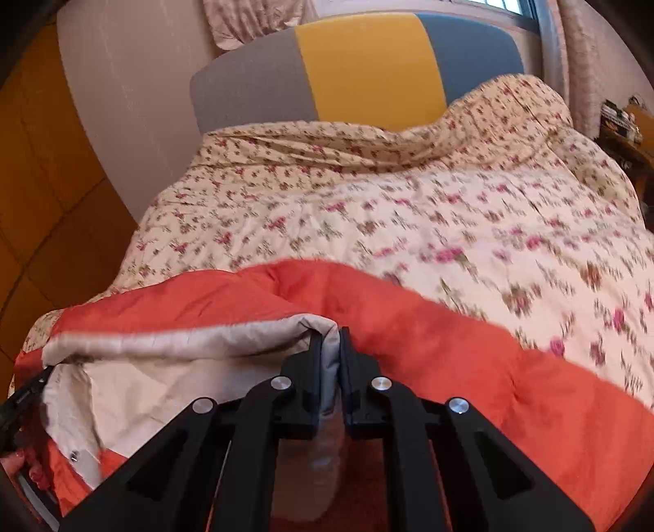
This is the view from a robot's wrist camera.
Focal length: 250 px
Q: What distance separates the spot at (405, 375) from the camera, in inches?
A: 4.4 in
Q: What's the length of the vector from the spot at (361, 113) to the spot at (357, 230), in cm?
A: 48.2 cm
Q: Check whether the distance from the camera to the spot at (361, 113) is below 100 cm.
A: yes
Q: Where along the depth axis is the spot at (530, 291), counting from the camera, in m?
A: 0.150 m
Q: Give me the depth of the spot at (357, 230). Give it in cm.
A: 31.8 cm
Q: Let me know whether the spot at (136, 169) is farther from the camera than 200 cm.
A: no
